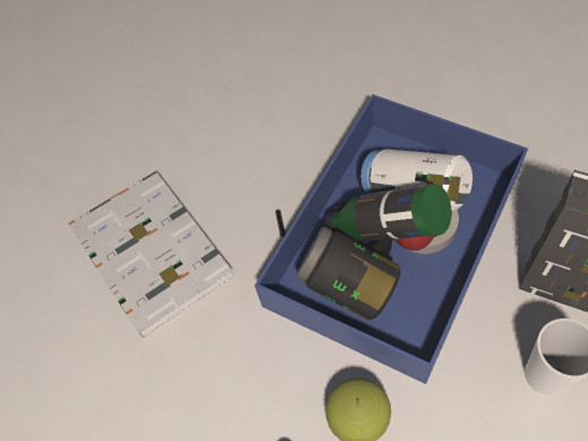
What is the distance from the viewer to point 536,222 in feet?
3.015

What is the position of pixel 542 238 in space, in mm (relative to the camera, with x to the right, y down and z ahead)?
(330, 24, 788)

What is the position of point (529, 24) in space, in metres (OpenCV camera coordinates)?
(0.446, -0.371, 1.137)

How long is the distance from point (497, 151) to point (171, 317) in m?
0.560

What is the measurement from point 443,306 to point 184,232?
41.0 cm

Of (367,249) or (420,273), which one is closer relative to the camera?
(367,249)

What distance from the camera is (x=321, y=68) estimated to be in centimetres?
112.6

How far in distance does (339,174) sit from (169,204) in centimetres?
27.6

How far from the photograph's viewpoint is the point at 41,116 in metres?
1.127

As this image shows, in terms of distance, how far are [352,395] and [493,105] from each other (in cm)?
58.6

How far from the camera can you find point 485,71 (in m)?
1.086

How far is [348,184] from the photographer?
98.5 cm

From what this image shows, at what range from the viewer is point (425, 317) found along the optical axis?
33.62 inches

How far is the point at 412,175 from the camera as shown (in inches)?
32.58

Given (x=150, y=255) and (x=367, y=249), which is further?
(x=150, y=255)

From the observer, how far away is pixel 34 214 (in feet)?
3.331
